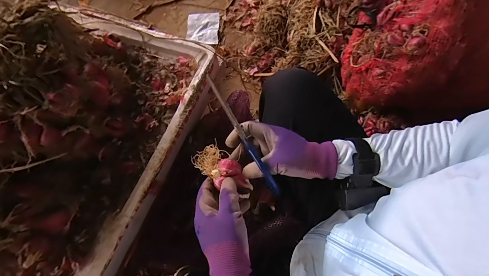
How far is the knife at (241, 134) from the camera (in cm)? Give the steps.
Opposite edges: (207, 75), (278, 194)
Real size across the line of sight: about 18.8 cm
Size in the image = sqrt((278 - 207)^2 + (194 - 75)^2) = 139 px
Focal length: about 250 px
Depth = focal length * real size / size in the image = 250 * 18.8 / 139 = 33.8 cm
